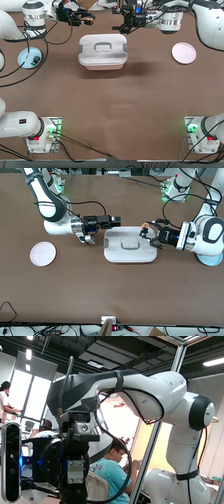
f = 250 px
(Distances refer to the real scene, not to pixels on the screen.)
| distance from the spot at (167, 387) to the spot at (181, 453) | 29 cm |
| greater camera distance (the spot at (111, 372), the spot at (43, 490)) | the spot at (111, 372) |
| distance the spot at (166, 375) to the spot at (131, 496) | 111 cm |
| closer: the spot at (166, 375) or the spot at (131, 496) | the spot at (166, 375) |
| closer one (the spot at (167, 387), the spot at (181, 453)) | the spot at (167, 387) |
| distance camera to the spot at (104, 484) | 199 cm |
| the spot at (104, 484)–the spot at (111, 372) distance | 154 cm |
